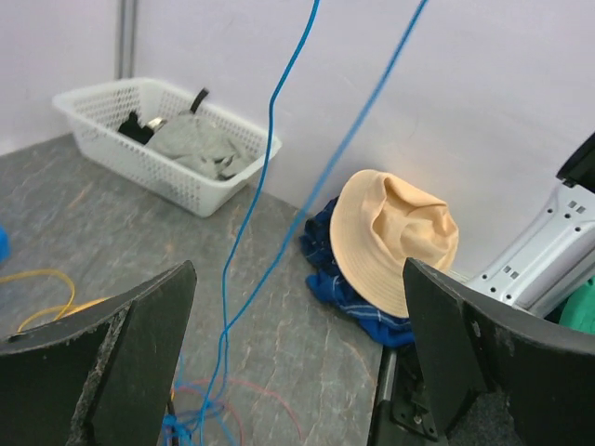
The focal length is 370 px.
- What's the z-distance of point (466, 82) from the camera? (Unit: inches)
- 24.1 in, roughly.
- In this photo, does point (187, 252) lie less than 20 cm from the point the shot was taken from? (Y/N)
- N
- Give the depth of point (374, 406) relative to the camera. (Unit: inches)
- Its depth is about 19.0 in.
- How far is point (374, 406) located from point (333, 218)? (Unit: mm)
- Roughly 302 mm.
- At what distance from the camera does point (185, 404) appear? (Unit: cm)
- Close to 40.0 cm.
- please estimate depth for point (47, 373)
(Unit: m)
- 0.064 m.
